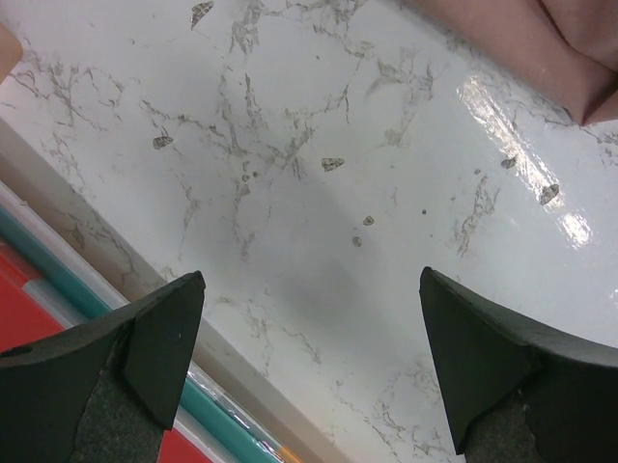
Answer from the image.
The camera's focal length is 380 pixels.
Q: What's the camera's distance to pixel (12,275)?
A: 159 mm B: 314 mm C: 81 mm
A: A
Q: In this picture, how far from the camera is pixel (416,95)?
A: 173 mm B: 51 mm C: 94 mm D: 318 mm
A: A
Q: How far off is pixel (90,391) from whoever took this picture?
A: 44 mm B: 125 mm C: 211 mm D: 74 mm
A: D
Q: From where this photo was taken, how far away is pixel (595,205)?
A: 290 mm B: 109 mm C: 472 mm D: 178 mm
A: D
